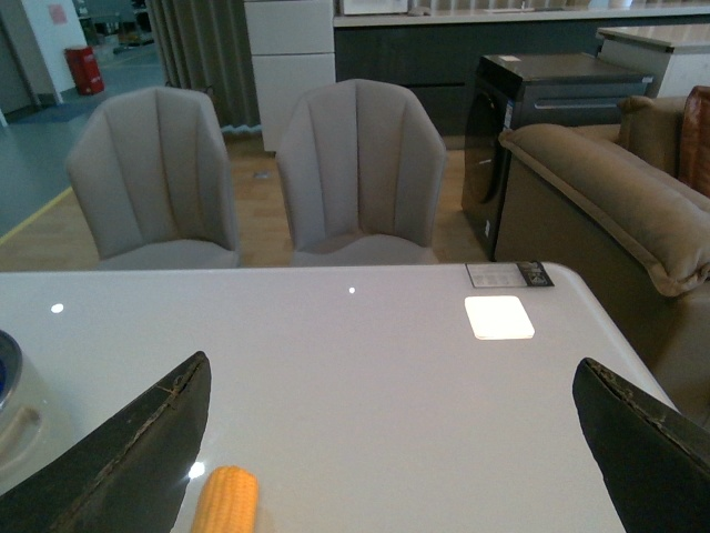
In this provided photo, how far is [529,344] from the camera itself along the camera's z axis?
0.629 meters

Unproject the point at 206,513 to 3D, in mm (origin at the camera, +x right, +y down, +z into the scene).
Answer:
(-124, 202, 366)

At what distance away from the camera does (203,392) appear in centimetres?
9.6

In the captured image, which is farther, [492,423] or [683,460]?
[492,423]

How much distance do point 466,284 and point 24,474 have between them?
623 millimetres

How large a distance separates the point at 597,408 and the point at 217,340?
61.4 cm

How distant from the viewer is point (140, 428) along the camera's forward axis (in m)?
0.074

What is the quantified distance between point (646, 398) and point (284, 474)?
1.414 feet

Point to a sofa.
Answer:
(621, 212)

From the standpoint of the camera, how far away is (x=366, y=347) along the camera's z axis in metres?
0.630

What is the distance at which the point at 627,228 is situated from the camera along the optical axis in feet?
3.370

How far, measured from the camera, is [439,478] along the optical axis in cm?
45.6

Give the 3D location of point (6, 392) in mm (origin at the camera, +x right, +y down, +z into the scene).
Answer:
(-299, 103, 375)

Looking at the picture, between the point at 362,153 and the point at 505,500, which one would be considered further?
the point at 362,153

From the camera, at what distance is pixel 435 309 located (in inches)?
27.50

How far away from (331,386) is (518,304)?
0.339m

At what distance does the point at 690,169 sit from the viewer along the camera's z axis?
4.162ft

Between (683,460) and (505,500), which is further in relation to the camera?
(505,500)
